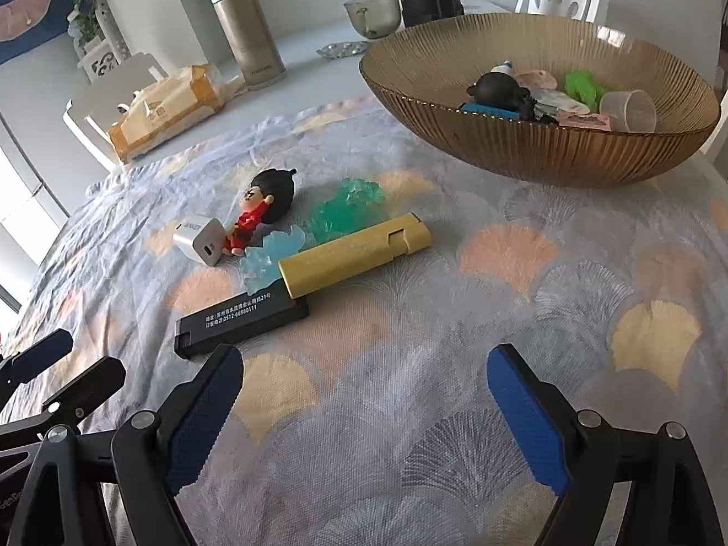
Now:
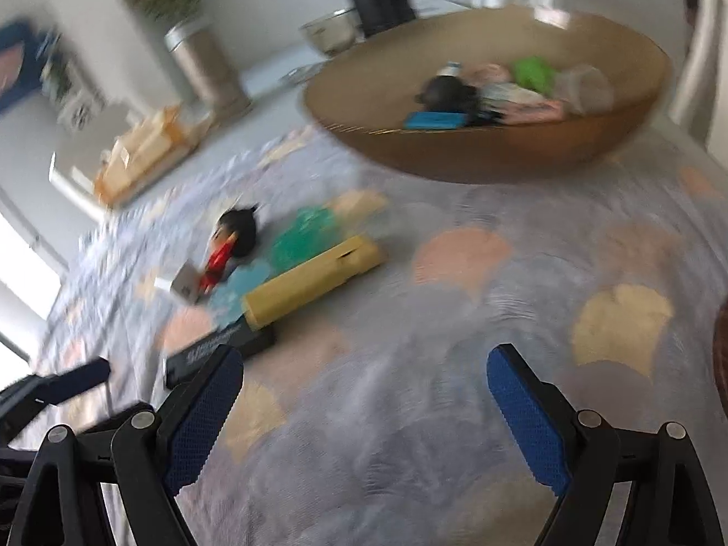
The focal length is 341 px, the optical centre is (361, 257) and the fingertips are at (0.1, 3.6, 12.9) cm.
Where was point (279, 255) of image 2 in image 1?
[319, 224]
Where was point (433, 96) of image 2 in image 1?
[485, 90]
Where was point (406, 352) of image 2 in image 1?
[453, 340]
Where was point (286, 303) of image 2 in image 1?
[327, 274]
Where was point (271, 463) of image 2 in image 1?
[297, 446]
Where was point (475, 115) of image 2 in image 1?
[530, 115]
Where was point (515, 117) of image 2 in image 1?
[565, 123]
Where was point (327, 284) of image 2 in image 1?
[372, 260]
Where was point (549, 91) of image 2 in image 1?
[596, 106]
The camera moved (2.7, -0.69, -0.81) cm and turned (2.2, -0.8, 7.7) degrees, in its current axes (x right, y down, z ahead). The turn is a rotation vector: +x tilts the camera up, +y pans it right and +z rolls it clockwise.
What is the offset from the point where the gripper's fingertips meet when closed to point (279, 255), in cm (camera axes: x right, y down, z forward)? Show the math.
Same point in image 1: (319, 224)
Lens distortion: small
With the camera's turn undone = (319, 224) rotated by (-2.2, 0.8, -7.7) degrees = (321, 243)
Shift in x = 321 - 279 = 42 px
Pixels from centre = 321 - 361 = -40 px
Depth = (focal length × move right - pixels from centre × move ahead) / shift = (341 × 2.7 - (-40) × (-0.81)) / 42 = (920.7 - 32.4) / 42 = 888.3 / 42 = 21.1 cm
Right of the camera ≈ -5.3 cm
Down from the camera ≈ -0.1 cm
Offset = (right, down, depth) - fingertips = (-5.3, -0.1, 21.1) - (0.1, 3.6, 12.9) = (-5.4, -3.7, 8.2) cm
Is that point where the fingertips would close? no
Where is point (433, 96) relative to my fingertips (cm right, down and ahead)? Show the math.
Same point in image 1: (485, 90)
Lens distortion: too large to triangulate
Estimated depth ≈ 24.7 cm
Right of the camera ≈ 5.7 cm
Down from the camera ≈ -12.9 cm
Offset = (right, down, depth) - fingertips = (5.7, -12.9, 24.7) - (0.1, 3.6, 12.9) = (5.6, -16.5, 11.8) cm
Is that point where the fingertips would close? no
